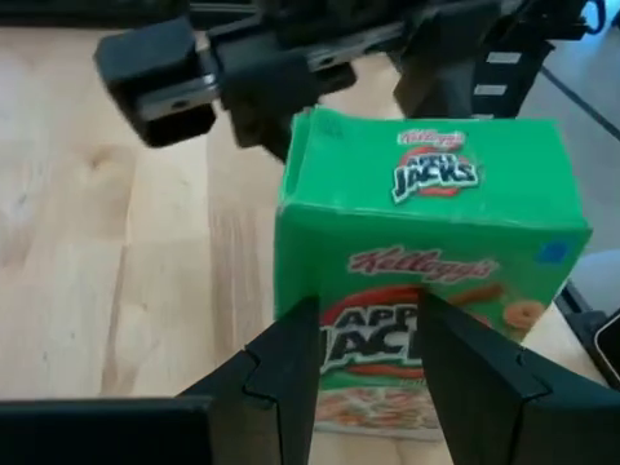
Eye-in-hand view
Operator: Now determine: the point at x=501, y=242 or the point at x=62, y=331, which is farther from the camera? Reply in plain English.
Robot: The point at x=62, y=331, it's more distant.
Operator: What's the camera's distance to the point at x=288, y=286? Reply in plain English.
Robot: Close to 105 mm.
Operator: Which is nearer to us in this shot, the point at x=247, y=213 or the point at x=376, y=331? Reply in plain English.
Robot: The point at x=376, y=331 is in front.
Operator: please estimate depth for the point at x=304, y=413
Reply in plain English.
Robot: 79 mm.
